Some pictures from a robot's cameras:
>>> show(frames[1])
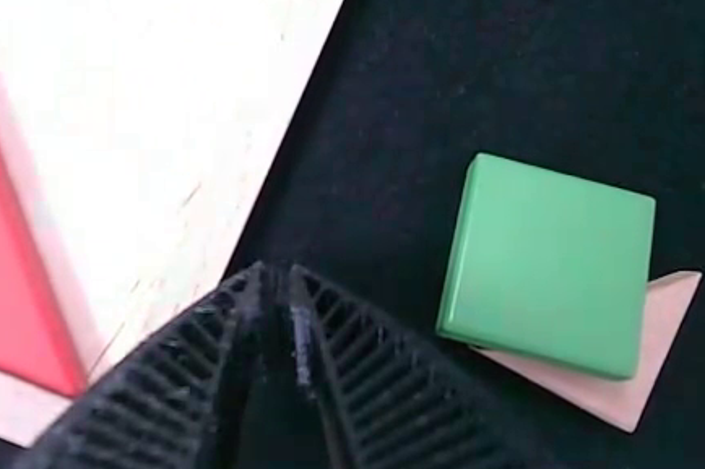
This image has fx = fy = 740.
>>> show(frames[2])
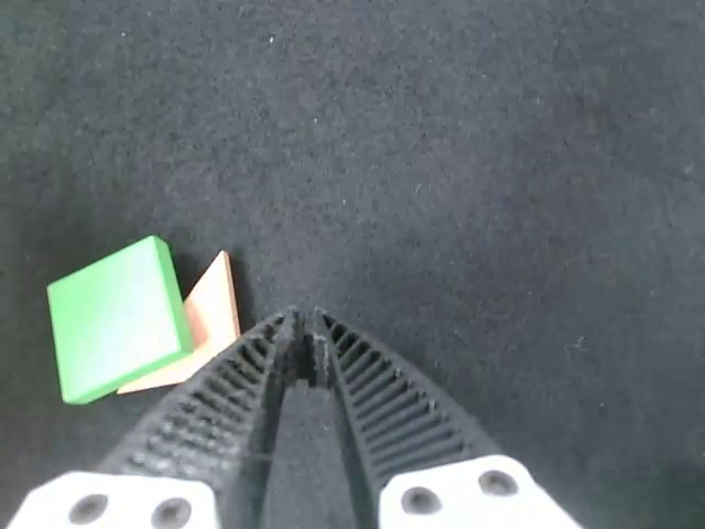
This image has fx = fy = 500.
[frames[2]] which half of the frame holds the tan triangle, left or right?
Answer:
left
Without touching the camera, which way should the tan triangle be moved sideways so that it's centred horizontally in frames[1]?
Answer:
left
